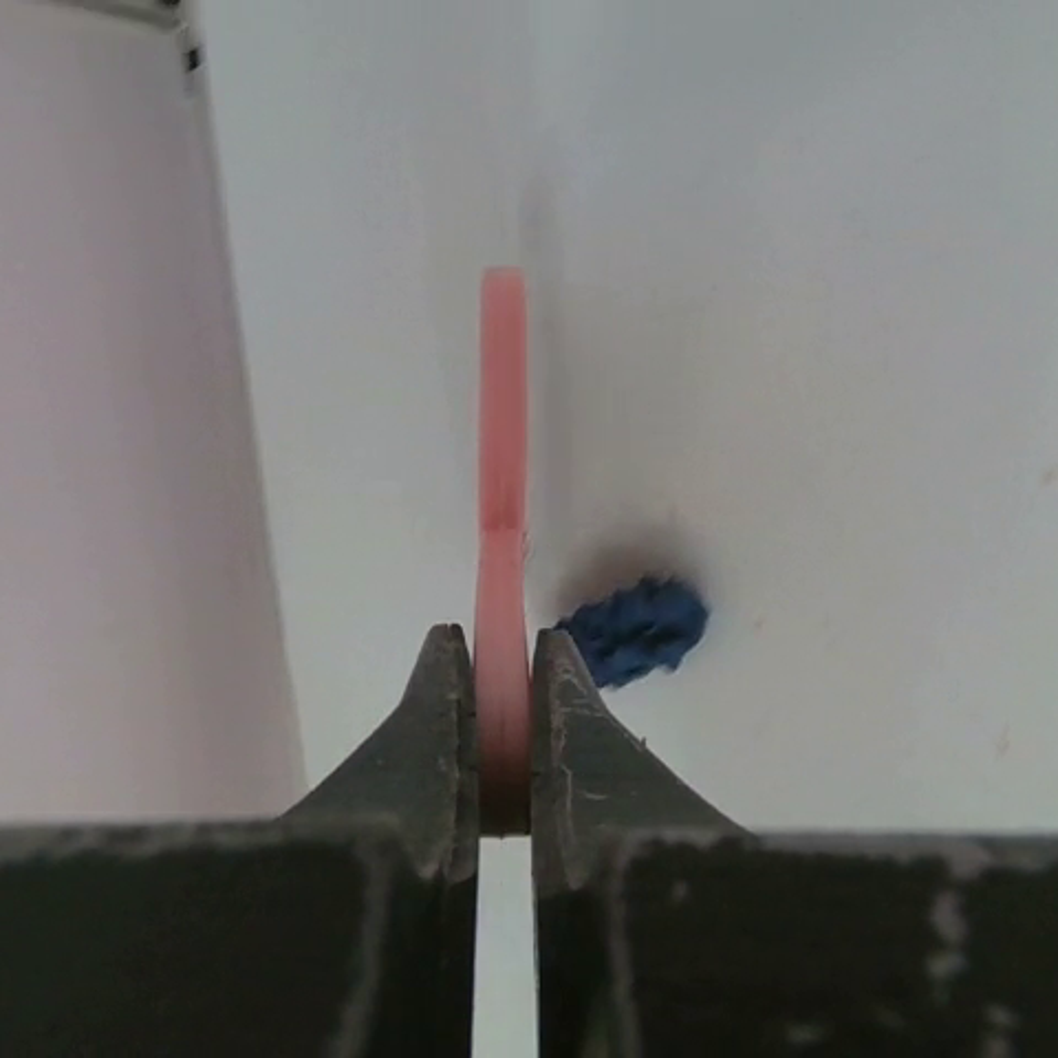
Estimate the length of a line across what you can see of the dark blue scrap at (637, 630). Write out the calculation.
Actual size ≈ 2.7 cm
Edge pixels: (619, 590), (655, 670)
Size in pixels = √((655 − 619)² + (670 − 590)²) = 88 px
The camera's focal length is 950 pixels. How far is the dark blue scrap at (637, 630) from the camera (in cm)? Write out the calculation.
Depth = focal length × actual size ÷ size in pixels = 950 × 2.7 ÷ 88 = 29.1 cm
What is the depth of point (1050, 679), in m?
0.22
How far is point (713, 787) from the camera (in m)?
0.29
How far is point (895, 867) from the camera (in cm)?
3.4
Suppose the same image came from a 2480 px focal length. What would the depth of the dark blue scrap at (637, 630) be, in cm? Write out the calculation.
Depth = focal length × actual size ÷ size in pixels = 2480 × 2.7 ÷ 88 = 76.1 cm
